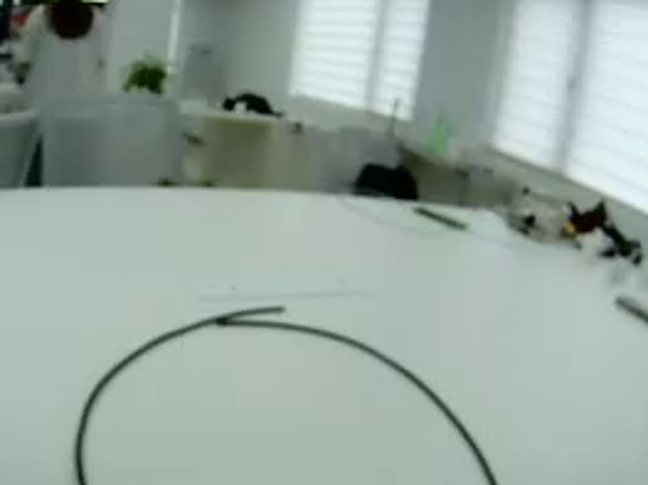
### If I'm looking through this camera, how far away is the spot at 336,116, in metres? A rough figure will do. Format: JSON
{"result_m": 3.8}

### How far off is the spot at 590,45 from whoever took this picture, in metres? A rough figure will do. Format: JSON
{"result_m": 2.3}

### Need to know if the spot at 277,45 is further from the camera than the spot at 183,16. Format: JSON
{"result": false}

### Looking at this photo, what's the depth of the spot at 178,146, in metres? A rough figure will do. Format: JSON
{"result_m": 1.5}

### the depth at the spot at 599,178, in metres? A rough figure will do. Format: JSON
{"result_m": 2.3}

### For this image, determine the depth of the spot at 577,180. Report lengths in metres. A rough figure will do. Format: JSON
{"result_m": 2.4}

